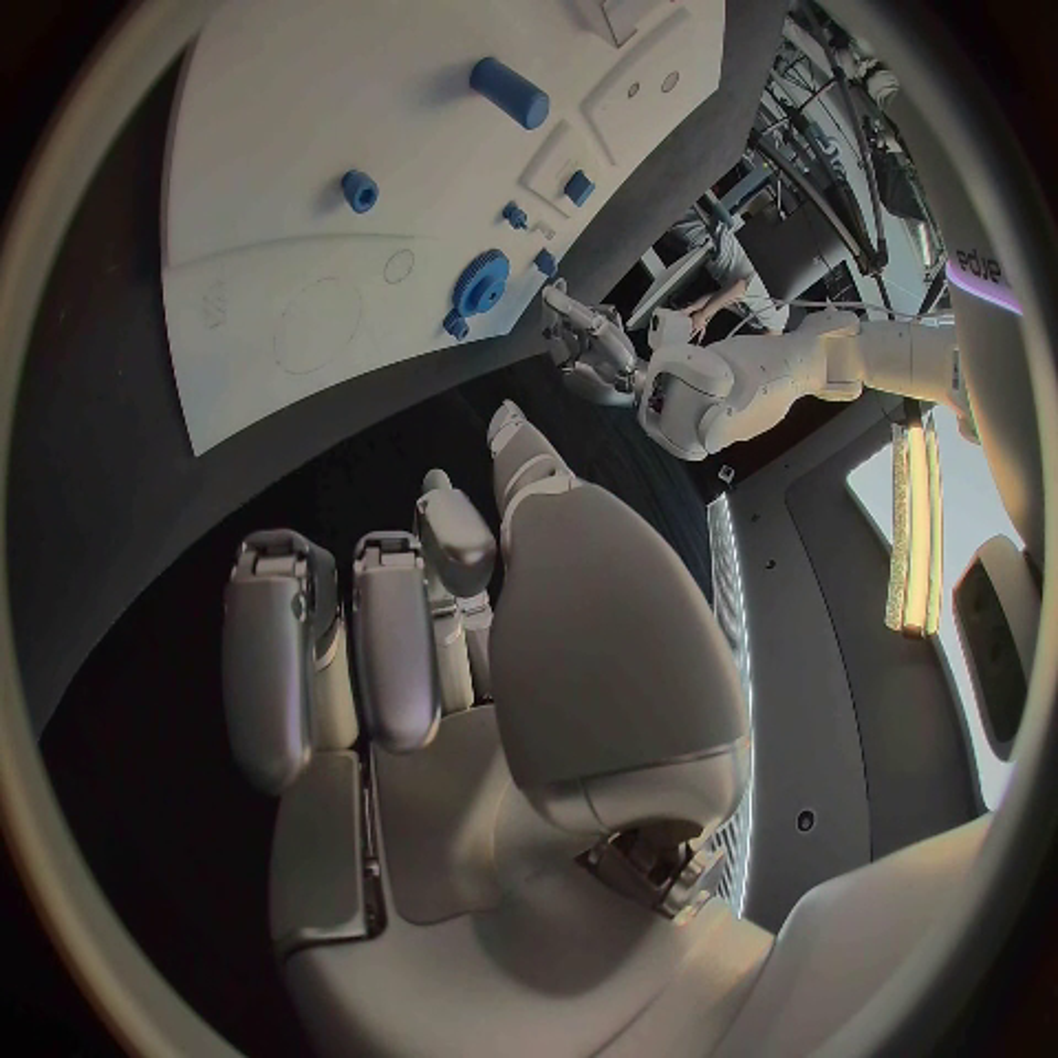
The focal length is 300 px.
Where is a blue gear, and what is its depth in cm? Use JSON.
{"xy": [483, 281], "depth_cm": 22.8}
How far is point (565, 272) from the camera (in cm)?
37.0
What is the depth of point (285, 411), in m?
0.174
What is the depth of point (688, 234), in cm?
124.5
